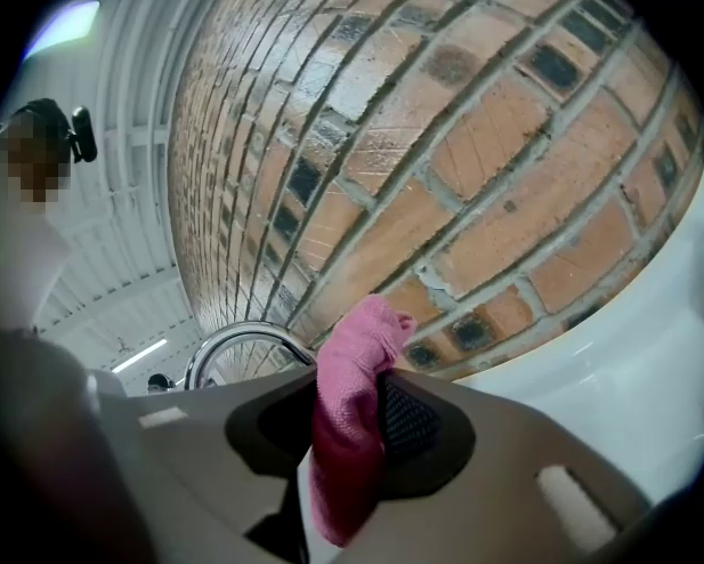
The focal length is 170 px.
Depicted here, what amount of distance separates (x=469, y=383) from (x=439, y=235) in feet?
0.53

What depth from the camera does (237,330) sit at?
15.1 centimetres

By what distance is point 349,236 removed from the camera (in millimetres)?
177

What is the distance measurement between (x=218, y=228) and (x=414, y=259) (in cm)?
45.6

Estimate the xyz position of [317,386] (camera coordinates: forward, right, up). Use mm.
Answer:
(82, -18, -55)

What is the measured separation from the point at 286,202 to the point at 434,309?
0.707 ft

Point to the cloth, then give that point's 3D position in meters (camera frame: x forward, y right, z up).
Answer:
(350, 417), at (0.073, -0.001, -0.068)

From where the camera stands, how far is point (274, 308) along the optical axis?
0.33m

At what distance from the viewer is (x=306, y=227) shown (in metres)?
0.20

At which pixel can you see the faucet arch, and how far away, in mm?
[241, 338], 152 mm

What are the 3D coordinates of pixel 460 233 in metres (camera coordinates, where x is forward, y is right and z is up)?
(0.121, 0.086, 0.039)

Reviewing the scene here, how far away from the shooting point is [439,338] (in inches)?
6.42

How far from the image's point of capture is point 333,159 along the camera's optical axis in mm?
152

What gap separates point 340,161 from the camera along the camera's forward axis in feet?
0.49

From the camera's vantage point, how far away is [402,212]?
140mm

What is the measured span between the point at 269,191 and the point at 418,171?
0.20 meters

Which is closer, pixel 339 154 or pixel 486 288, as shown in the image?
pixel 486 288

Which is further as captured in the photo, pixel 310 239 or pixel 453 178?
pixel 310 239

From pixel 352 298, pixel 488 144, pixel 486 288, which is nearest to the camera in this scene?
pixel 488 144
